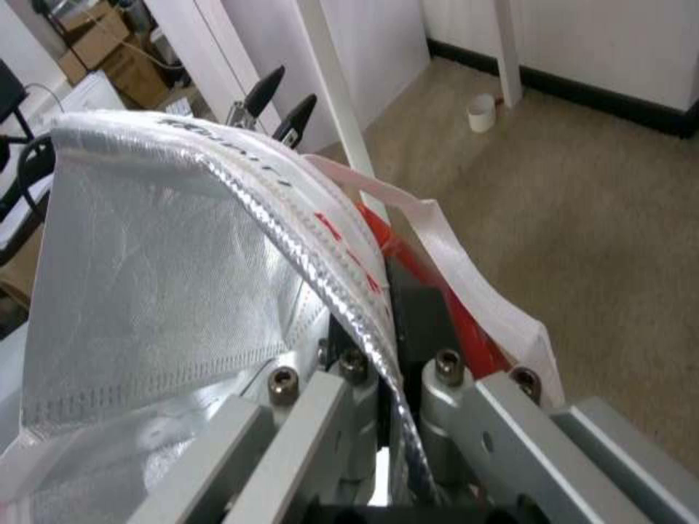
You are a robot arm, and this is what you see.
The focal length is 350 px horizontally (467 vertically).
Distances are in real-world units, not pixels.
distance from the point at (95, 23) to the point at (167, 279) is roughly 136.1 inches
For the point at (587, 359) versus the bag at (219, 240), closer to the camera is the bag at (219, 240).
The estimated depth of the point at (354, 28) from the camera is 48.7 inches.
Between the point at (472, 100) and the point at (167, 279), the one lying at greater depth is the point at (472, 100).
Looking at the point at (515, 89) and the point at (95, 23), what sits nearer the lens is the point at (515, 89).
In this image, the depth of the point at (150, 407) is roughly 7.5 inches.
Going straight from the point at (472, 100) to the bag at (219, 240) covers 47.5 inches.
